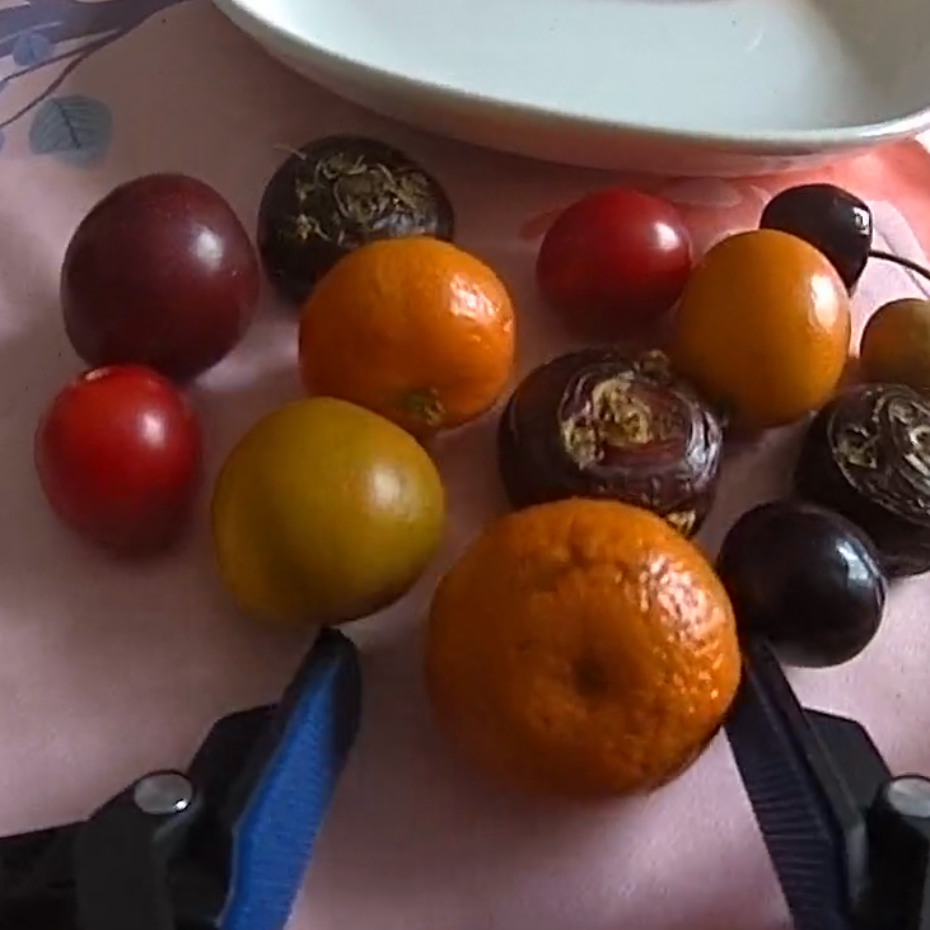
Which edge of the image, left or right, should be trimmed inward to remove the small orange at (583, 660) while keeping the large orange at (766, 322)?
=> Left
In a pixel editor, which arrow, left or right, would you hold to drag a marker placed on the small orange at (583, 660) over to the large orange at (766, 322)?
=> Right
